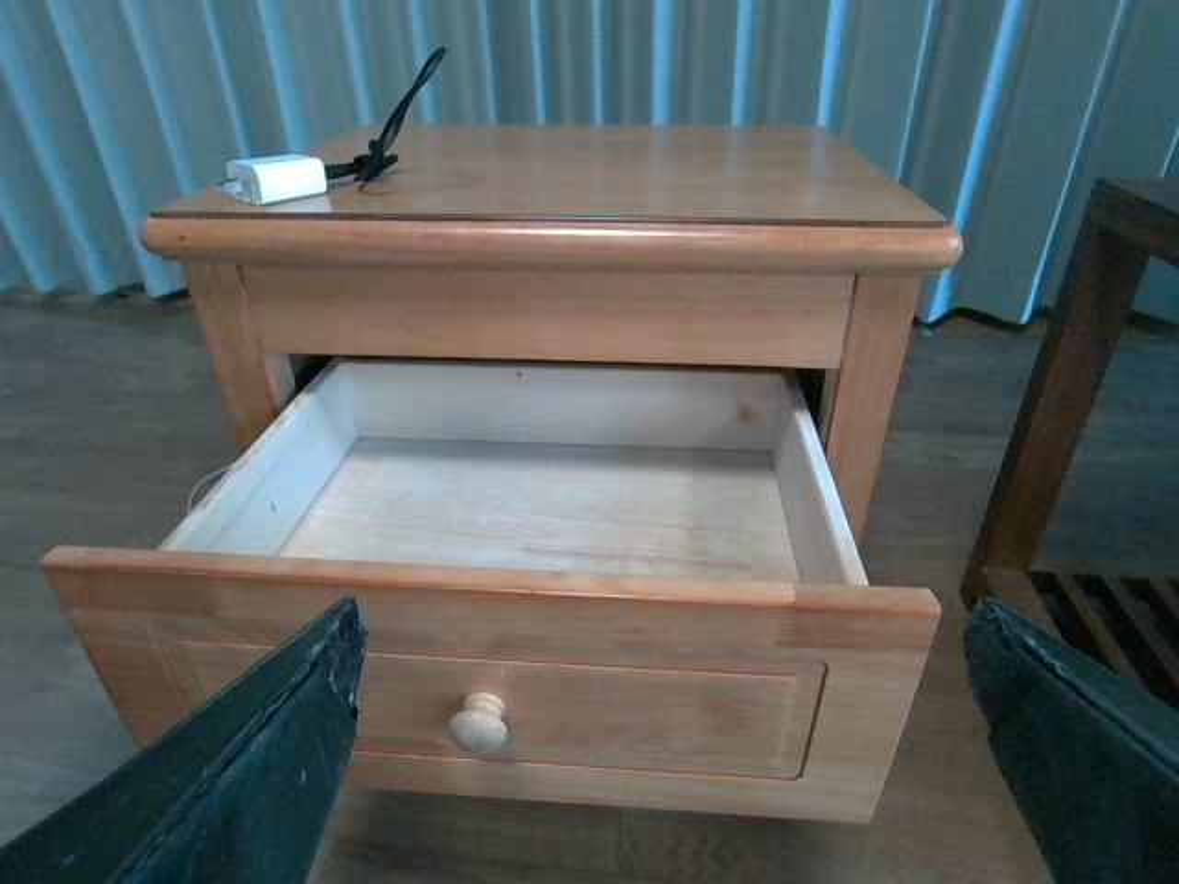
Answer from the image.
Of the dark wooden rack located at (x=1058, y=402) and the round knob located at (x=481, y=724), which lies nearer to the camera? The round knob
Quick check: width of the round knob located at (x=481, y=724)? 2.4 cm
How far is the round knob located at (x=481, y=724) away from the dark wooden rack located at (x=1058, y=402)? 65.2 cm
